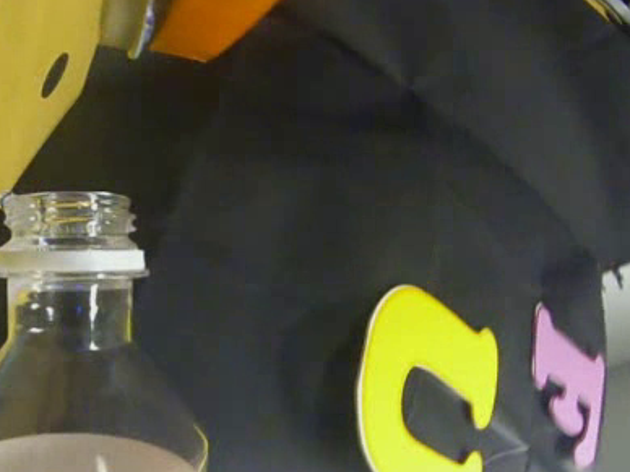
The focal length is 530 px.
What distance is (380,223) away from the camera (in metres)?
0.706

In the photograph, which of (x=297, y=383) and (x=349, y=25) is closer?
(x=297, y=383)

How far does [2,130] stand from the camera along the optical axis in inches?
14.59

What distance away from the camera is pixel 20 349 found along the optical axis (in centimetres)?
8.3

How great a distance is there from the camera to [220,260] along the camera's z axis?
1.848ft

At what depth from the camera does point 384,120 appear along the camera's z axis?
73.6cm

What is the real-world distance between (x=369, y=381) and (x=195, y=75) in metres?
0.458

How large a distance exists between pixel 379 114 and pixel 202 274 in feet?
1.265

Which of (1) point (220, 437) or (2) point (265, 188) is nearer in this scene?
(1) point (220, 437)

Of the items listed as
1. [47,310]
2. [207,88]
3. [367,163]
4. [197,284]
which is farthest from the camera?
[367,163]

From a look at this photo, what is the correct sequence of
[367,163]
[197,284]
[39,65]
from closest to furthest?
[39,65], [197,284], [367,163]

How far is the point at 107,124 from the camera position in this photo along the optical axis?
552 mm

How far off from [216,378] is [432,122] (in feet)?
1.810

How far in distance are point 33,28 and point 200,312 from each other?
348 millimetres

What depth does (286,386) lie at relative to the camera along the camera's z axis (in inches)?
21.21

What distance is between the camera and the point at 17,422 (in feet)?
0.236

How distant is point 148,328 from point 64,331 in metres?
0.415

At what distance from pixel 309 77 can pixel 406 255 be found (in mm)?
290

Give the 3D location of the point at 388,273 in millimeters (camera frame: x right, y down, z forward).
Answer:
(100, 50, 687)

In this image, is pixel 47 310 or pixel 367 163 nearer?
pixel 47 310

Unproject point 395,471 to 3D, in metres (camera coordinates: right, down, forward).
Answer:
(0.122, 0.302, 0.571)

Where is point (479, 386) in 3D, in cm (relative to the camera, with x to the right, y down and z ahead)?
(26.9, 22.6, 73.5)

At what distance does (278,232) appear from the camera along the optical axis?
0.624 m
